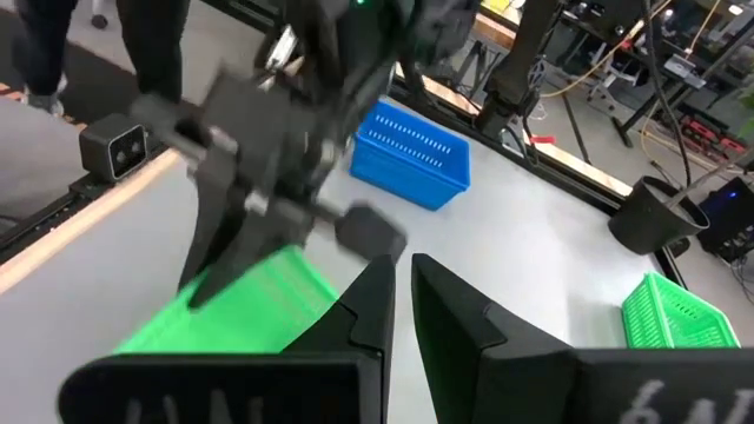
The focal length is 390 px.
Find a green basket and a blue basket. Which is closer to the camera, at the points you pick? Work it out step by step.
Green basket: at (666, 323), depth: about 43.4 cm
Blue basket: at (396, 139), depth: about 56.9 cm
Depths: 43.4 < 56.9
Answer: green basket
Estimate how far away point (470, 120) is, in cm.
73.1
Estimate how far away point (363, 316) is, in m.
0.070
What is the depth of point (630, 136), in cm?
405.1
